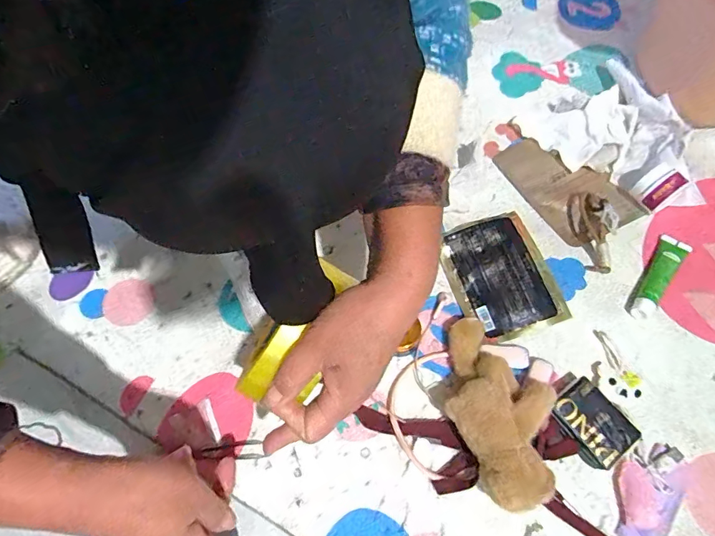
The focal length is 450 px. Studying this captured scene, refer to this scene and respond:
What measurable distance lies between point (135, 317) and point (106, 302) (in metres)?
0.043

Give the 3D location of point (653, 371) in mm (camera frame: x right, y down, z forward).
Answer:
(315, 111, 466)

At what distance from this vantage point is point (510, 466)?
387 mm

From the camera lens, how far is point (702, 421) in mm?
441

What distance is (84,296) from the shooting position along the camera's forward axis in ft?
1.820

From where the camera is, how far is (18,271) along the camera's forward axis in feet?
1.915

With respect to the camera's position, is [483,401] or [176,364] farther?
[176,364]

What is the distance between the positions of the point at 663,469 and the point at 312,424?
35.1 cm

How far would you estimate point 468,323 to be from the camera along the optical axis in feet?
1.599

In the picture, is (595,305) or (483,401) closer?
(483,401)

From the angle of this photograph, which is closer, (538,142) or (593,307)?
(593,307)

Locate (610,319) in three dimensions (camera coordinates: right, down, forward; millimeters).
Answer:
(283, 58, 492)

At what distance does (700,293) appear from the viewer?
508 mm

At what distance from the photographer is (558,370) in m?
0.474

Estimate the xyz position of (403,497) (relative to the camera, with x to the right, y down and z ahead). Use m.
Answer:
(0.045, 0.224, 0.434)

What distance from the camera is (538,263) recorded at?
1.701 ft

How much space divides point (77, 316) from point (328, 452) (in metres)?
0.339

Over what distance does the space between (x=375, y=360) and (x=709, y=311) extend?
434 millimetres

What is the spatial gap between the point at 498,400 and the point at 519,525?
0.118 meters

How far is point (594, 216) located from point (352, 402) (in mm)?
403

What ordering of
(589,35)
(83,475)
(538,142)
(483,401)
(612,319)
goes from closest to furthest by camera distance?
(83,475), (483,401), (612,319), (538,142), (589,35)

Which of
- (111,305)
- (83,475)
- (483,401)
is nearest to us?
(83,475)

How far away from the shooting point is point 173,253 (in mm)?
572
